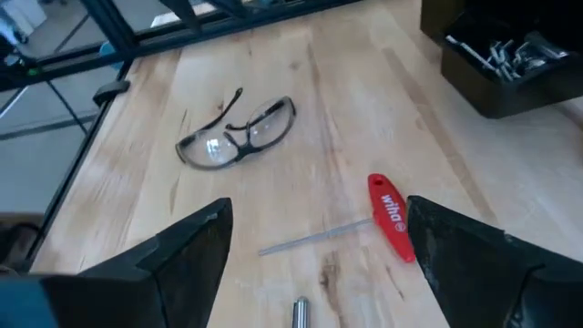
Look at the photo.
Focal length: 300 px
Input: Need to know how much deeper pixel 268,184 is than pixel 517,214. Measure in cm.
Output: 6.8 centimetres
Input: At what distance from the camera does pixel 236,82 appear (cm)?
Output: 41.3 centimetres
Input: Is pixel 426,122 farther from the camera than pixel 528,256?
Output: Yes
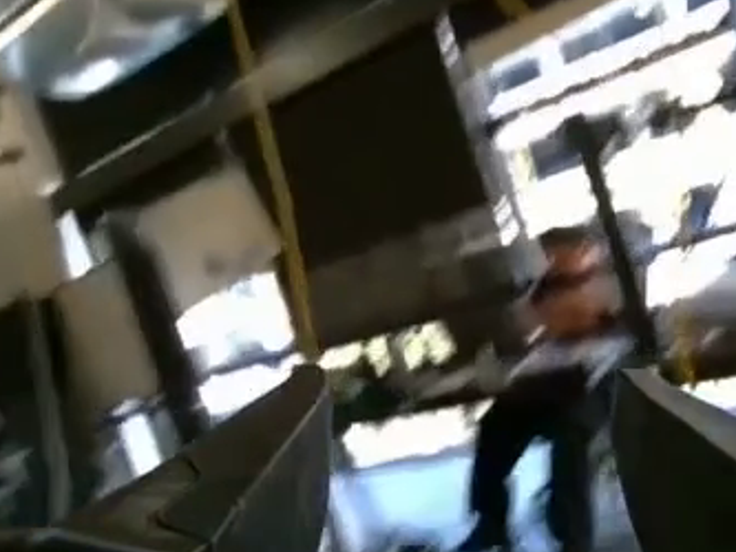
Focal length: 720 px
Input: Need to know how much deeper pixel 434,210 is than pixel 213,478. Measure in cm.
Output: 311.7 centimetres
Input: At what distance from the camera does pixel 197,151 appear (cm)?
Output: 386.2 centimetres
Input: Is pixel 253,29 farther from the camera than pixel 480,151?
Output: Yes
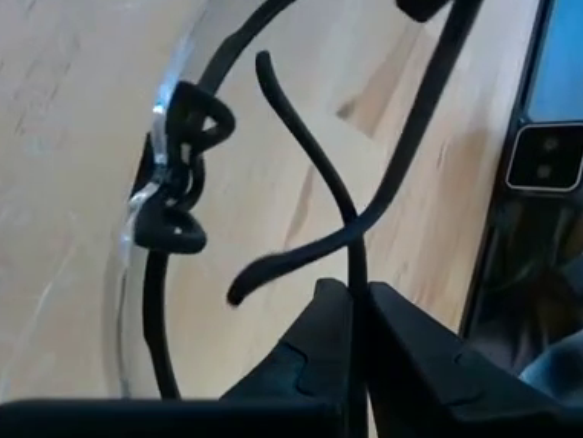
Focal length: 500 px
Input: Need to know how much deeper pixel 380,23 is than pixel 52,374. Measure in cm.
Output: 8.3 centimetres
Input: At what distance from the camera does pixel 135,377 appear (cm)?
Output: 18.7 centimetres
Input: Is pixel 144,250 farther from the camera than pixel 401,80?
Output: No
